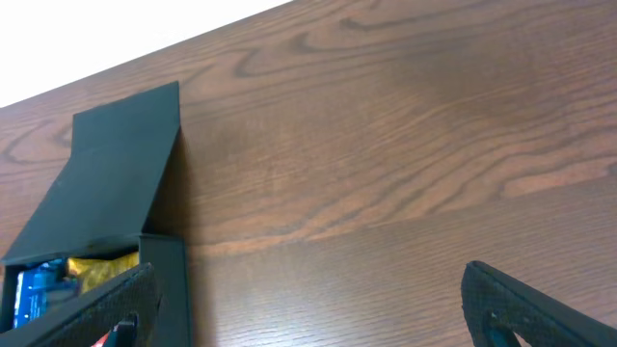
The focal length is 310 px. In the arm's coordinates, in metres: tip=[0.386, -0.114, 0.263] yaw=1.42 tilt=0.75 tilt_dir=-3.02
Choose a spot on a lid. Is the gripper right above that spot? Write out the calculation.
Lid: pixel (93, 208)
Where the gripper would land: (366, 269)
Offset right in the image ≈ -0.328 m
Offset up in the image ≈ 0.070 m
Image right, in the arm's axes = (cos(yaw), sin(yaw)) = (cos(1.42), sin(1.42)) = (0.150, 0.989)
Image up, in the arm's axes = (-sin(yaw), cos(yaw)) = (-0.989, 0.150)
Move = offset right · image right + offset up · image up = -0.328 · (0.150, 0.989) + 0.070 · (-0.989, 0.150) = (-0.118, -0.314) m
New position = tip + move = (0.386, -0.114) + (-0.118, -0.314) = (0.268, -0.428) m
Distance to move = √((-0.118)² + (-0.314)²) = 0.335 m
Lined up (within 0.02 m)? 0.335 ≥ 0.02, so no
